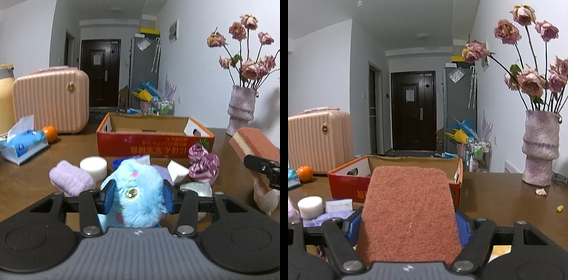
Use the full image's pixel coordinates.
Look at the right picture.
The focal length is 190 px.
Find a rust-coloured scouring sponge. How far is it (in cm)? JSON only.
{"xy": [408, 211], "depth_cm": 12.4}
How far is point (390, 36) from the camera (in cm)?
332.4
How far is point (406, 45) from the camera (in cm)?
392.3
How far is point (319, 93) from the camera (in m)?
2.75
